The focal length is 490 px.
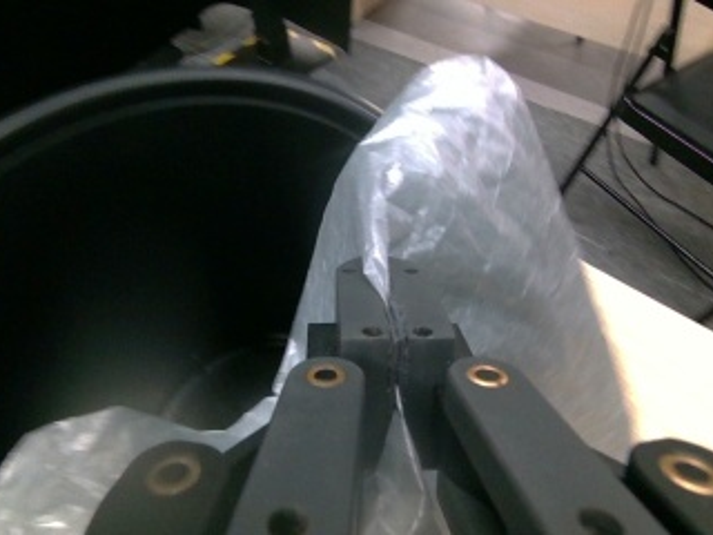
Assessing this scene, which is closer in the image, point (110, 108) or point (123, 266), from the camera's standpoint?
point (110, 108)

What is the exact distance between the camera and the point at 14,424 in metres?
0.235

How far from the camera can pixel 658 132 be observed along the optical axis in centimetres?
98.7

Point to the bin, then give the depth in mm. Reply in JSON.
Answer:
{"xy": [88, 123], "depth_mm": 214}

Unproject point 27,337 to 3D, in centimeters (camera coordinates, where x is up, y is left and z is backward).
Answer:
(-3.5, 16.6, -23.5)

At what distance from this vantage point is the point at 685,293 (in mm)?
1229

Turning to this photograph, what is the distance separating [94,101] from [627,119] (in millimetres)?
1099

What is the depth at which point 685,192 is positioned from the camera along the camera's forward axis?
4.626ft

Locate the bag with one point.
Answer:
[464, 212]

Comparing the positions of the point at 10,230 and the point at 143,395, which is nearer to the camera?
the point at 10,230

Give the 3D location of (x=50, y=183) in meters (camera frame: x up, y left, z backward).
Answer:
(0.039, 0.142, -0.216)

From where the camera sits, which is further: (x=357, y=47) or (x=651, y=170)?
(x=357, y=47)

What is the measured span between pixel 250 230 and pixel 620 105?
1.037 m

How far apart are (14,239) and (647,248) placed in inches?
56.10

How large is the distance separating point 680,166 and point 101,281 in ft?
5.439

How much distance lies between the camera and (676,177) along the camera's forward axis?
144.5 cm

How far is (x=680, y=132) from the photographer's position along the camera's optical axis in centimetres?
96.0

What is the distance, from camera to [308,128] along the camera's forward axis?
0.240 m

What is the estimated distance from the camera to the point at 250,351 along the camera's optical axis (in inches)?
13.45
